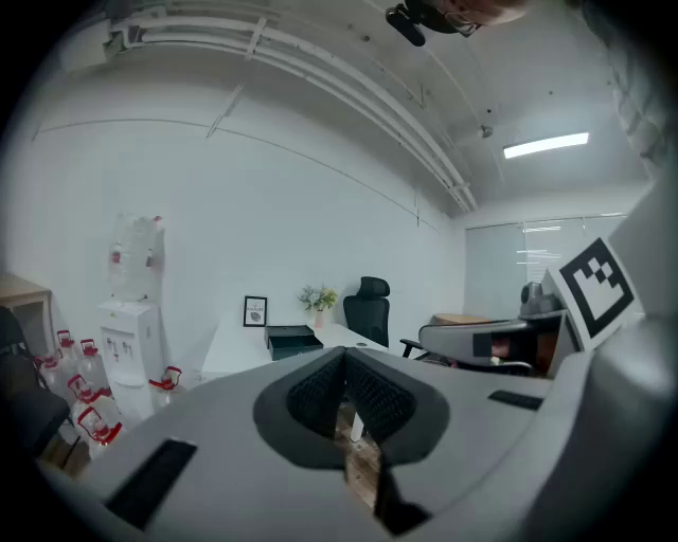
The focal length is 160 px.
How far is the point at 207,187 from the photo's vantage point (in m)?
0.834

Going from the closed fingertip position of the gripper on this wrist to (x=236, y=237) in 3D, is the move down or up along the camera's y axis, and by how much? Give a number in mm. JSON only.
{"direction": "up", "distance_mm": 269}

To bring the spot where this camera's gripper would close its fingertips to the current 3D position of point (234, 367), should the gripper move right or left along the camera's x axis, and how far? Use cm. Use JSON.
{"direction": "left", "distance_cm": 39.8}

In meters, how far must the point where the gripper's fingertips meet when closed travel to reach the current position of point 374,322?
1.410

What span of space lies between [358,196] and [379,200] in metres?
0.305

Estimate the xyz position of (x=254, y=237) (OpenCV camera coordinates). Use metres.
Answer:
(-0.594, -0.223, 1.025)

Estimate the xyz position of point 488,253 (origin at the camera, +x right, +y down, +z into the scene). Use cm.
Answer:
(258.8, -28.0, 218.9)

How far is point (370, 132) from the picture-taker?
166.3 cm

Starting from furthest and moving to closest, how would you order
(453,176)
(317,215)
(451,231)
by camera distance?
(451,231)
(453,176)
(317,215)

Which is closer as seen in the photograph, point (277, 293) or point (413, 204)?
point (277, 293)

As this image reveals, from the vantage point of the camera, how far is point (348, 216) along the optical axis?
1.445 m

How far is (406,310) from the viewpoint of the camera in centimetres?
190.1

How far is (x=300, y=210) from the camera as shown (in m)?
1.204

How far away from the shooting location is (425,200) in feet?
7.386

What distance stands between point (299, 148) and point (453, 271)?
3133 millimetres

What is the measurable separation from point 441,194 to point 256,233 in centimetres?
325.9

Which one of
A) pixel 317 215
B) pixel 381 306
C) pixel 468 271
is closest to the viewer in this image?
pixel 317 215

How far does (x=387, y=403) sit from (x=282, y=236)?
1.199 m

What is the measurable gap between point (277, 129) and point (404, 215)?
1.689 metres

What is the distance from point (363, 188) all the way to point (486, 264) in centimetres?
251.0

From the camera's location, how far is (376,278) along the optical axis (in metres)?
1.438

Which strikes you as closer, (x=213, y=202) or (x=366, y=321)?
(x=213, y=202)

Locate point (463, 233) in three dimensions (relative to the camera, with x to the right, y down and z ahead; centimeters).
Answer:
(235.2, -69.2, 257.8)

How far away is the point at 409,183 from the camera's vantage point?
2031 millimetres

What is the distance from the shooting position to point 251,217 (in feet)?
3.317

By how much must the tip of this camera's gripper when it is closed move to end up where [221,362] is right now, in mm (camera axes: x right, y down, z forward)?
(-461, 304, 369)

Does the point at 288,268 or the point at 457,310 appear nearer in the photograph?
the point at 288,268
